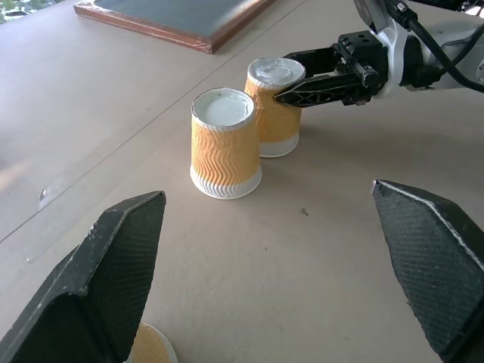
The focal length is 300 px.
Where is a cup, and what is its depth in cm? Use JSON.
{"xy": [225, 172], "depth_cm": 27.8}
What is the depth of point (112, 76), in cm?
43.5
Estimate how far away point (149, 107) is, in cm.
38.7
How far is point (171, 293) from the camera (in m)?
0.24
